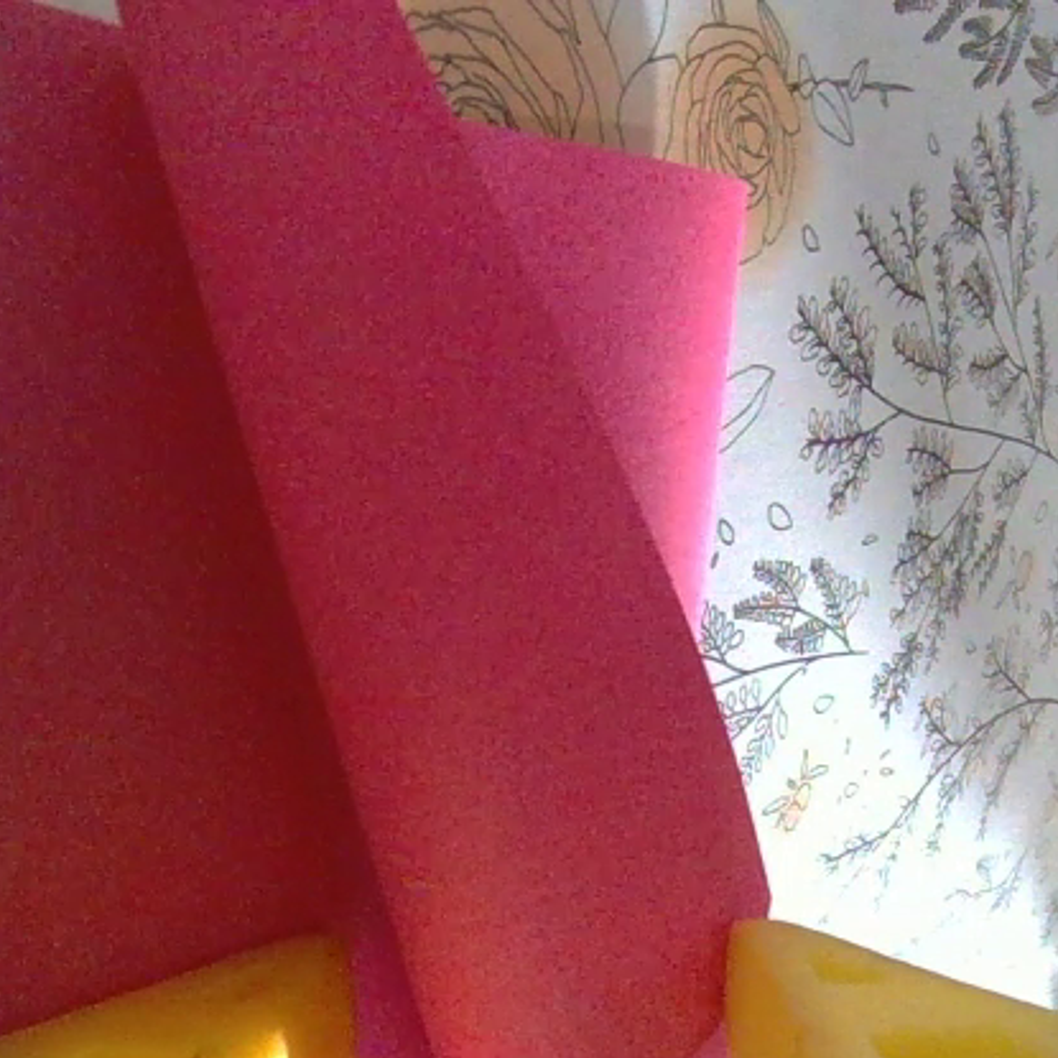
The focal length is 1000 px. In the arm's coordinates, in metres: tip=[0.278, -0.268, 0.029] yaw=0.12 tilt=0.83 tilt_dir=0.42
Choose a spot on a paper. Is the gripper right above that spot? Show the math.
Paper: at (62, 763)
Going straight down, the gripper lands at: (540, 976)
Error right in the picture ≈ -0.036 m
Error up in the picture ≈ 0.028 m
Picture right, in the arm's axes = (cos(yaw), sin(yaw)) = (cos(0.12), sin(0.12)) = (0.993, 0.120)
Picture up, in the arm's axes = (-sin(yaw), cos(yaw)) = (-0.120, 0.993)
Move = error right * picture right + error up * picture up = -0.036 * (0.993, 0.120) + 0.028 * (-0.120, 0.993) = (-0.039, 0.023) m
Goal = tip + move = (0.278, -0.268) + (-0.039, 0.023) = (0.239, -0.245) m
Distance to move = sqrt((-0.039)^2 + 0.023^2) = 0.045 m
Lined up (within 0.02 m)? 0.045 >= 0.02, so no
